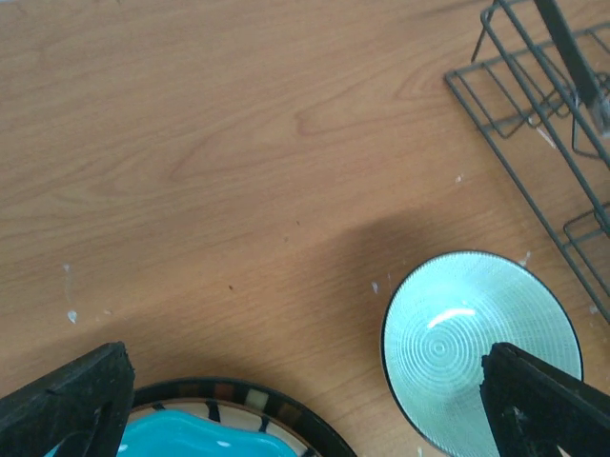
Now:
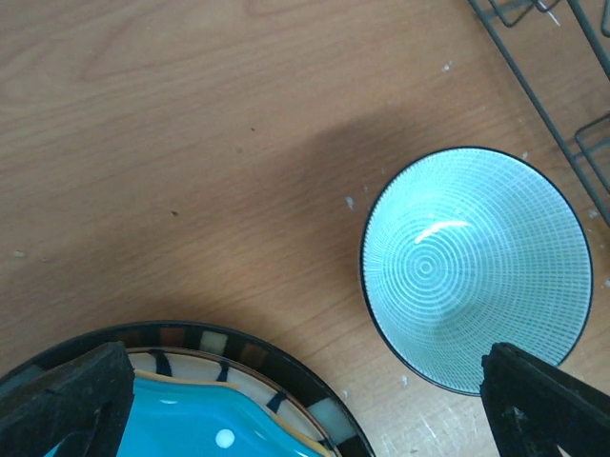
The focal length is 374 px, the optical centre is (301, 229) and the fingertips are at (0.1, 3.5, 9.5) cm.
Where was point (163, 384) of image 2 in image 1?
[211, 425]
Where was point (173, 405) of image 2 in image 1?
[226, 446]
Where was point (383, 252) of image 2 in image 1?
[402, 332]
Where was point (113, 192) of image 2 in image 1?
[185, 267]
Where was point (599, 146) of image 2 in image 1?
[587, 237]
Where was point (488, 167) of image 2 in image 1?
[489, 267]
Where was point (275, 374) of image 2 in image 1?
[307, 434]
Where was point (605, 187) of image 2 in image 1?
[602, 286]
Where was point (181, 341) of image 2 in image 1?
[231, 396]
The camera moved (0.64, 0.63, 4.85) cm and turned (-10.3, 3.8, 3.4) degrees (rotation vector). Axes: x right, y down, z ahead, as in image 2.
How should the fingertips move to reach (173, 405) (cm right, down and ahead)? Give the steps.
In image 1: (226, 446)
Lens distortion: small
Without the rotation = (226, 446) rotated by (10.3, -3.8, -3.4) degrees = (217, 370)
Disparity in x = 217 - 173 = 44 px
Pixels from centre = 217 - 301 = -84 px
Depth = (focal length * move right - pixels from centre * move ahead) / disparity = (374 * 0.64 - (-84) * 4.85) / 44 = (239.36 - (-407.4)) / 44 = 646.76 / 44 = 14.7 cm
Right of the camera = (x - centre x) * depth / focal length = (173 - 301) * 14.7 / 374 = -5.0 cm
Down from the camera = (y - centre y) * depth / focal length = (405 - 229) * 14.7 / 374 = 6.9 cm
From the fingertips = (right, down, depth) - fingertips = (-5.0, 6.9, 14.7) - (0.1, 3.5, 9.5) = (-5.1, 3.4, 5.2) cm
Between the fingers? no
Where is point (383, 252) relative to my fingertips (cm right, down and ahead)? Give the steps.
In image 1: (402, 332)
Lens distortion: small
Without the rotation = (402, 332) rotated by (10.3, -3.8, -3.4) degrees = (377, 256)
Disparity in x = 377 - 383 = -6 px, too small to triangulate
Depth by eye: about 20.2 cm
Right of the camera = (x - centre x) * depth / focal length = (383 - 301) * 20.2 / 374 = 4.4 cm
Down from the camera = (y - centre y) * depth / focal length = (252 - 229) * 20.2 / 374 = 1.2 cm
From the fingertips = (right, down, depth) - fingertips = (4.4, 1.2, 20.2) - (0.1, 3.5, 9.5) = (4.3, -2.3, 10.7) cm
Between the fingers? no
